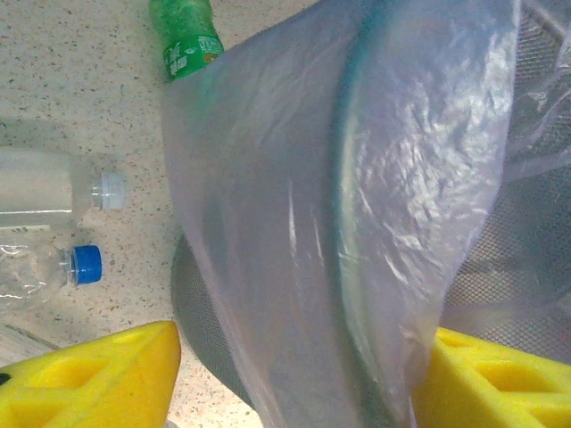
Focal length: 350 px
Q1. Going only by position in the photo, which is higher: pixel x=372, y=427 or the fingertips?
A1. the fingertips

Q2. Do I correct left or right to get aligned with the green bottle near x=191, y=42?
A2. left

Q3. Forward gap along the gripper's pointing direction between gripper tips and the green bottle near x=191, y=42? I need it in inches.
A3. about 11.4 inches

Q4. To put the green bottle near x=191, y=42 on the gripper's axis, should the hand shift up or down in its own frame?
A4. up

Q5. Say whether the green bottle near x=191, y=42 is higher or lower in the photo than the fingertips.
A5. higher

